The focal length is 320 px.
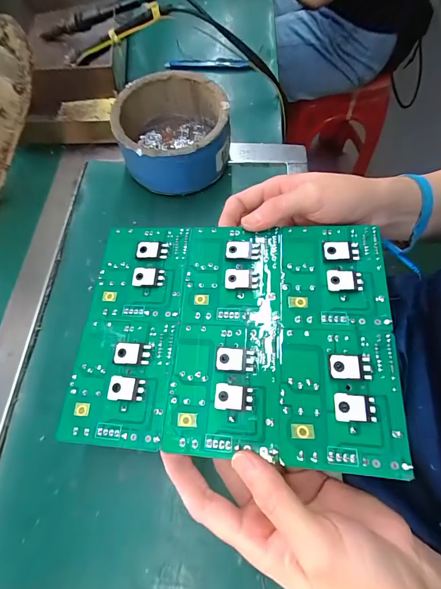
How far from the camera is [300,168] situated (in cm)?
38.1

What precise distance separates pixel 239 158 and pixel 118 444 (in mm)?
321

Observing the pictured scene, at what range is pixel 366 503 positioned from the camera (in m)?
0.201

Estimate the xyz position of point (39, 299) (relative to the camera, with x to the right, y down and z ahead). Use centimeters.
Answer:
(-17.5, 0.5, 31.1)

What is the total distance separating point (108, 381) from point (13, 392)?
0.110 meters

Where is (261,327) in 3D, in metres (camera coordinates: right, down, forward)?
(0.028, 0.023, 0.226)

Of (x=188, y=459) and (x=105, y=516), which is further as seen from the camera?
(x=105, y=516)

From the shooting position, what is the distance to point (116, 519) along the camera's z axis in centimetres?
24.1

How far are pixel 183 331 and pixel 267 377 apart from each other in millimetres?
67

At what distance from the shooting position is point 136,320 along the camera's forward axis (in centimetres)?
24.1

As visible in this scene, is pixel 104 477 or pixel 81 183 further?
pixel 81 183

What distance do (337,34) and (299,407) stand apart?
935 mm

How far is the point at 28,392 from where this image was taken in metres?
0.276

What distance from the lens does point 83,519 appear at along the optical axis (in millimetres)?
241

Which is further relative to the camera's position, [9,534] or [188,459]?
[9,534]

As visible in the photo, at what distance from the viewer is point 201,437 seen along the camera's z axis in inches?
8.09

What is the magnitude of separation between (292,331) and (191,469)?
108mm

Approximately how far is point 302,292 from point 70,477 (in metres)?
0.225

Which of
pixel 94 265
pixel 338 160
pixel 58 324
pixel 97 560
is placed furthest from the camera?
pixel 338 160

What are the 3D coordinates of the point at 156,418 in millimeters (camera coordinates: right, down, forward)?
(-42, 80, 213)

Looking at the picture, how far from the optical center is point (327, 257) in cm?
23.6

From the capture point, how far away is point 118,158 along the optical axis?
385 millimetres

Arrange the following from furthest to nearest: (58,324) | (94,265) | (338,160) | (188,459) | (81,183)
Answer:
(338,160), (81,183), (94,265), (58,324), (188,459)
